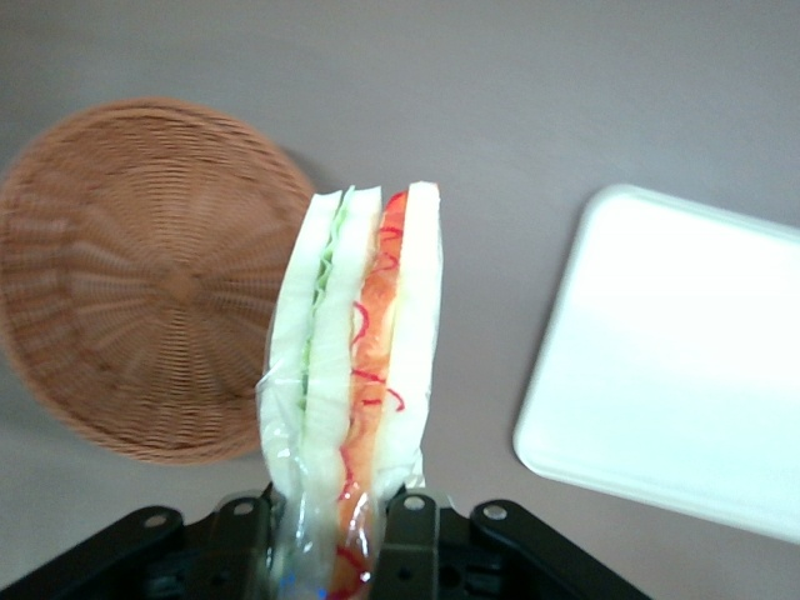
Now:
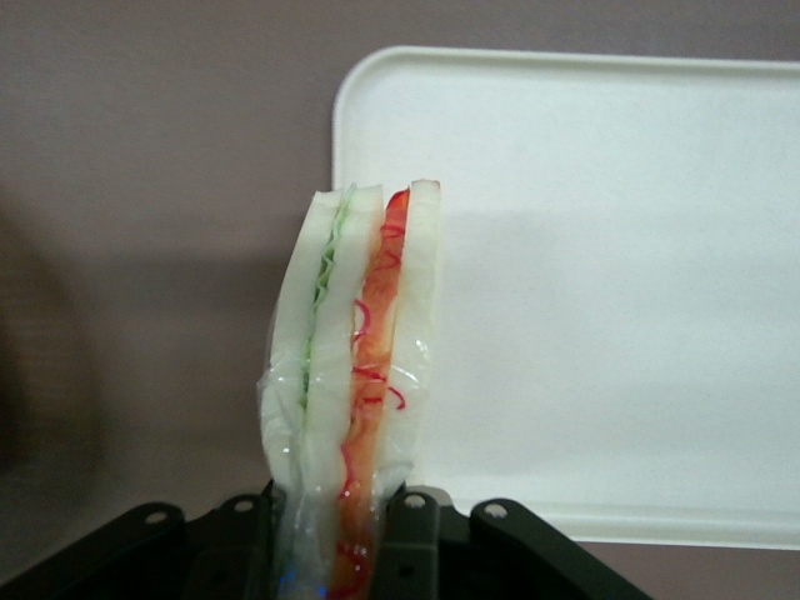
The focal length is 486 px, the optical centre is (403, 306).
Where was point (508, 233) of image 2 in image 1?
[665, 300]
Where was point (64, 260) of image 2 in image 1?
hidden
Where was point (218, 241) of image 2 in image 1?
[489, 266]
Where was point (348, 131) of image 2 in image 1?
[589, 221]
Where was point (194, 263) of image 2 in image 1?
[470, 276]
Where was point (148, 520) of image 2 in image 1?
on the gripper
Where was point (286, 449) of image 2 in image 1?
moved
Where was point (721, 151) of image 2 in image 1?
out of view
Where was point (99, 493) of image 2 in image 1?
hidden
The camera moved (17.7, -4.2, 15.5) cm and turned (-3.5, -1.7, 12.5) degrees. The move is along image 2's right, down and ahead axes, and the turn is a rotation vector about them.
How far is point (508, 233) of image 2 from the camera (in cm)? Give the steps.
Same point in image 1: (665, 300)
Lens distortion: small
With the camera's turn undone = (665, 300) rotated by (3.5, 1.7, -12.5) degrees = (675, 211)
Shift in x = 675 − 508 = 167 px
Pixels from centre = 675 − 403 = 272 px
Depth = (focal length × move right − pixels from centre × move ahead) / shift = (486 × 17.7 − 272 × 15.5) / 167 = (8602.2 − 4216) / 167 = 4386.2 / 167 = 26.3 cm
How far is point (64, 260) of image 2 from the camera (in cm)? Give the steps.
Same point in image 1: hidden, so can't triangulate
Depth by eye ≈ 26.7 cm
